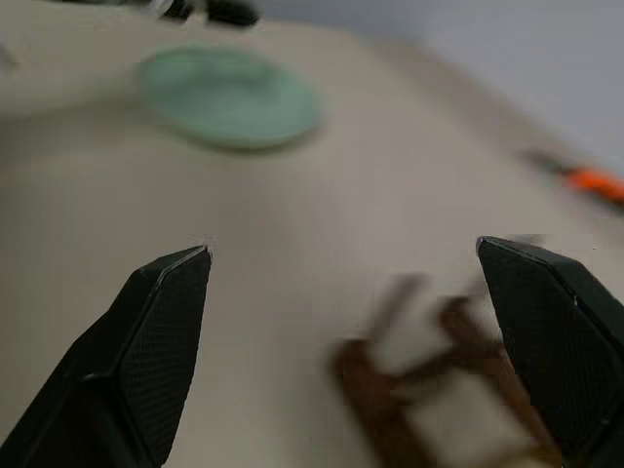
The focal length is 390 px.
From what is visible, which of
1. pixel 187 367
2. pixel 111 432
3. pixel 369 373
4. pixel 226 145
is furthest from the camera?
pixel 226 145

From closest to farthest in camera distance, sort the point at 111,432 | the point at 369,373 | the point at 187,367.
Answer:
the point at 111,432 < the point at 187,367 < the point at 369,373

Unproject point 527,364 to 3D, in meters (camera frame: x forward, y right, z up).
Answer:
(0.080, 0.047, -0.028)

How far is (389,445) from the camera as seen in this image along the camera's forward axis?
7.73 inches

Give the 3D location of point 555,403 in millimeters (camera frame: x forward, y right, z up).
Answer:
(72, 47, -32)

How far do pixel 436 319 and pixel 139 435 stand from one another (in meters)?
0.23

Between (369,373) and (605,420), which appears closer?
(605,420)

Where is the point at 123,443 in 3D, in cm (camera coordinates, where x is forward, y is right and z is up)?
(6.1, -2.9, -3.3)

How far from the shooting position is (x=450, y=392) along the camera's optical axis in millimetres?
227

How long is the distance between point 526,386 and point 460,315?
0.18 m

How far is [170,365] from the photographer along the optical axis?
0.241 ft

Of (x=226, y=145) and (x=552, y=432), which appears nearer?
(x=552, y=432)

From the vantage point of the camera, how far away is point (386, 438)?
0.20 m

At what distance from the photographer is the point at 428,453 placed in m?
0.19

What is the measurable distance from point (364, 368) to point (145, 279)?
0.17 m

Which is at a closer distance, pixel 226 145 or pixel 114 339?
pixel 114 339

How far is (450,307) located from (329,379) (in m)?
0.11

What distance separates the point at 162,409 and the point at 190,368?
16mm

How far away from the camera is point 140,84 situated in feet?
1.29

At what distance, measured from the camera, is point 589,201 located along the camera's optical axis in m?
0.48

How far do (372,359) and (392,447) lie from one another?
0.166 ft

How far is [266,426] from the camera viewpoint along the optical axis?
7.65 inches

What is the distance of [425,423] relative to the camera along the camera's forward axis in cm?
21.2
